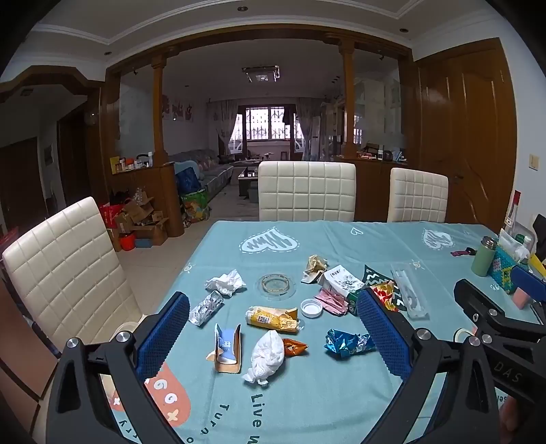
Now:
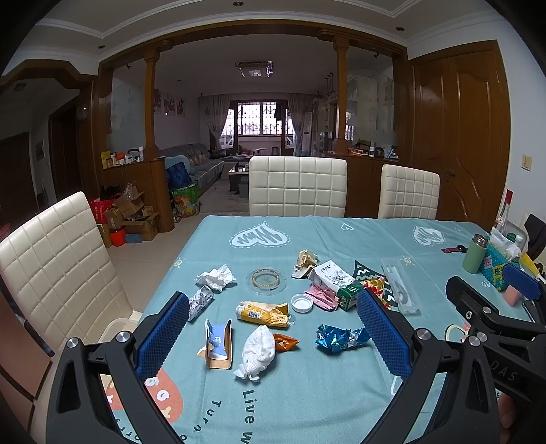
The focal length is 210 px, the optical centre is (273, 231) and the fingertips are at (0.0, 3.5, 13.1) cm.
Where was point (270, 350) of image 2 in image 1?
[279, 355]
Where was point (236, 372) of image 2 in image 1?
[245, 376]
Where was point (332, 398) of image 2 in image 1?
[339, 402]
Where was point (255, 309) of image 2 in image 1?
[264, 314]
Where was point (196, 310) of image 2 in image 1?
[205, 314]
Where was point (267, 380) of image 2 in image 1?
[276, 384]
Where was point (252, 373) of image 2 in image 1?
[261, 378]
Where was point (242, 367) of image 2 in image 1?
[250, 371]
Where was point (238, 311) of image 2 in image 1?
[248, 316]
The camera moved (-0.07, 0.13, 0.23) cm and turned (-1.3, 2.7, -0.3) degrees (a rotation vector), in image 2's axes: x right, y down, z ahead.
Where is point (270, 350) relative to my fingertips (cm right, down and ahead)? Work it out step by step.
In image 1: (279, 355)
Lens distortion: too large to triangulate
Depth by eye ≈ 25.3 cm
Right of the camera ≈ -0.3 cm
Down from the camera ≈ 16.2 cm
Offset = (right, down, depth) - fingertips = (-0.3, 16.2, 25.3) - (0.0, 3.5, 13.1) = (-0.3, 12.7, 12.2) cm
Between the fingers? no
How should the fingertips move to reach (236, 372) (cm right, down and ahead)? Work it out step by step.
In image 1: (245, 376)
Lens distortion: too large to triangulate
Depth by eye ≈ 23.3 cm
Right of the camera ≈ -4.9 cm
Down from the camera ≈ 18.8 cm
Offset = (right, down, depth) - fingertips = (-4.9, 18.8, 23.3) - (0.0, 3.5, 13.1) = (-4.9, 15.3, 10.2) cm
Between the fingers? no
